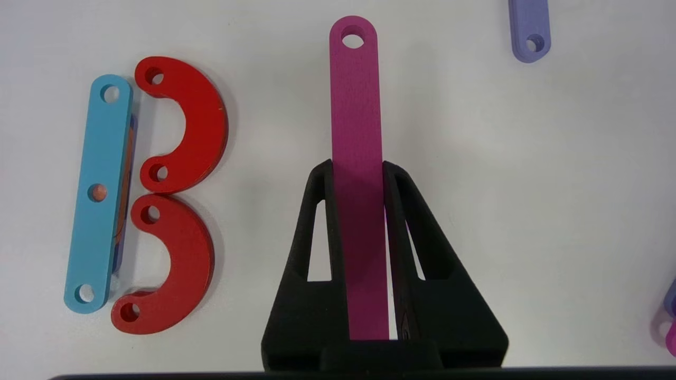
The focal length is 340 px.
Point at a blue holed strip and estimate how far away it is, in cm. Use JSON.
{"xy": [109, 115], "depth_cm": 17.0}
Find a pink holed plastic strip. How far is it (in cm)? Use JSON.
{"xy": [355, 87], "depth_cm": 12.3}
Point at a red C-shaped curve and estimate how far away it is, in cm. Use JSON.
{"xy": [184, 86], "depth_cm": 17.6}
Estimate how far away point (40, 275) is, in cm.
17.7
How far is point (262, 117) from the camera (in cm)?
18.4
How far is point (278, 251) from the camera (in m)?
0.181
